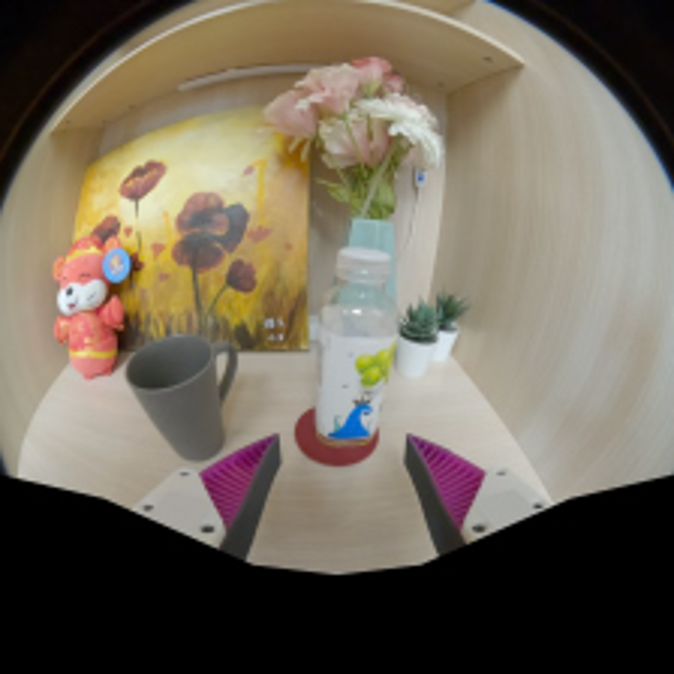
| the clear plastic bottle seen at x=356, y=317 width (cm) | 5.4 |
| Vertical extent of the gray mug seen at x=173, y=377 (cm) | 10.7 |
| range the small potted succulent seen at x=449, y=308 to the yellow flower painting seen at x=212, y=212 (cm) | 37.9 |
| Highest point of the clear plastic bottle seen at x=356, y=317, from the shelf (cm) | 18.5 |
